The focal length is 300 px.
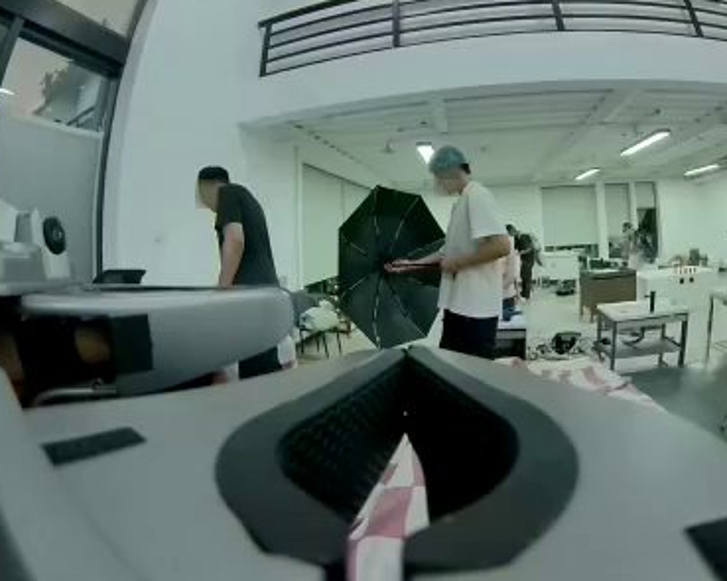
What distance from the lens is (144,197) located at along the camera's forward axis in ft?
6.51

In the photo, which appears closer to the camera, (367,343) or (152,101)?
(152,101)

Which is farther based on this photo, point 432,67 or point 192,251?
point 192,251

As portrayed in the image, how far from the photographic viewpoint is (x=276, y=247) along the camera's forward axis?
3521 mm

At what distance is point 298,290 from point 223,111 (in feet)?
7.34

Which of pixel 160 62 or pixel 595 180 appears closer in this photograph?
pixel 160 62

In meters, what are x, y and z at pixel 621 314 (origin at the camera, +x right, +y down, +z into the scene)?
(1.986, 0.317, 1.880)

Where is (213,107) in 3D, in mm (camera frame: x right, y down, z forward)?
(-1476, -1595, 2331)

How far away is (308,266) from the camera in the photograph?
176.52 inches

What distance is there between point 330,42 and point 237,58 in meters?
1.00

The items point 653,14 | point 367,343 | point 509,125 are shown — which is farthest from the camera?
point 367,343

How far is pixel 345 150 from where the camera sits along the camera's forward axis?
14.827ft

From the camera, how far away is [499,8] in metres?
1.66

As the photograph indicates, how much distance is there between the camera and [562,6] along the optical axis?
1.45 meters

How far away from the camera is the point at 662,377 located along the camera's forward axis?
5.646ft

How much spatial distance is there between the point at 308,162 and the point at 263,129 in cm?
103.9

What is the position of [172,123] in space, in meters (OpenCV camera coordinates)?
(-1.630, -1.241, 2.018)

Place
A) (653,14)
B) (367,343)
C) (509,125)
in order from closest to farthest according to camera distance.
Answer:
(653,14) < (509,125) < (367,343)

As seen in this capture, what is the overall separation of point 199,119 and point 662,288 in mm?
6440

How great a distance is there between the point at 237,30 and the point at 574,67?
3.28 meters

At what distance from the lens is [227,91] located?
2418 millimetres

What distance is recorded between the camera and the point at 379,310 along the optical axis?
1.92 meters

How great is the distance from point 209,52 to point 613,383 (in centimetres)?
353.3
